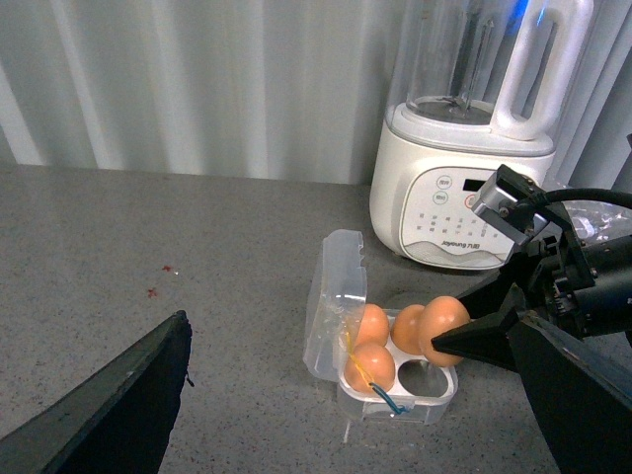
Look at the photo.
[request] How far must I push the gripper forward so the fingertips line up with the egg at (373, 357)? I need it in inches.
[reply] ~5.8 inches
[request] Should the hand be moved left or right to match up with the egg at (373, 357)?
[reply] right
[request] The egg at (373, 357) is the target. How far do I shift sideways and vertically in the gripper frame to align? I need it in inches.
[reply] right by 1.5 inches / down by 6.5 inches
